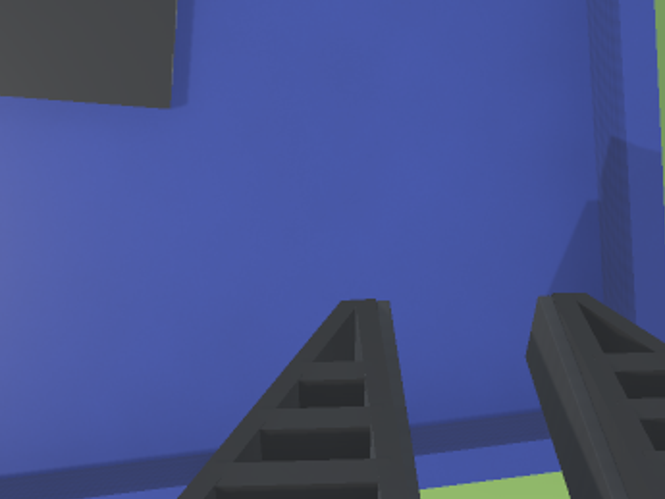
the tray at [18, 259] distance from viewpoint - 7.1 inches
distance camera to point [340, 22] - 7.1 inches
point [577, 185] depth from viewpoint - 7.7 inches
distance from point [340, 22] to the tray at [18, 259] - 3.5 inches
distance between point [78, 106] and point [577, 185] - 4.6 inches
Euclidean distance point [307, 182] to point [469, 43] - 1.9 inches
